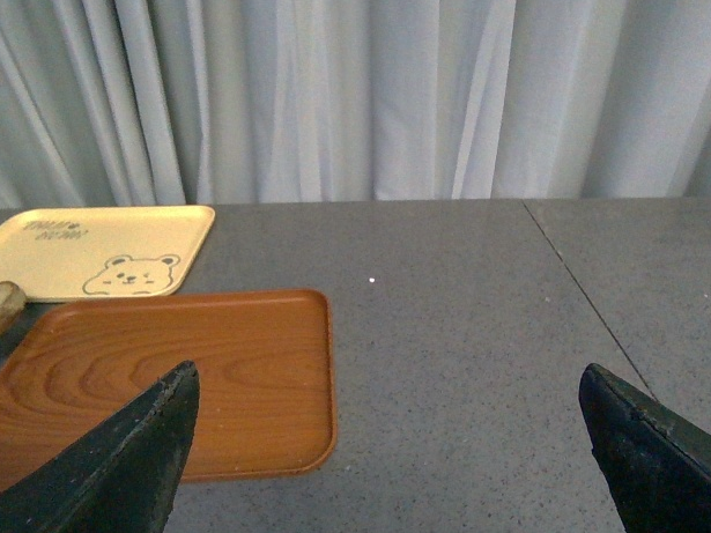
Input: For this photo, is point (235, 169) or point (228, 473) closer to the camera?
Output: point (228, 473)
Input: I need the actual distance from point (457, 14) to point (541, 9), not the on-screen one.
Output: ~10.5 cm
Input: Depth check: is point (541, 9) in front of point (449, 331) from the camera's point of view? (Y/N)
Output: N
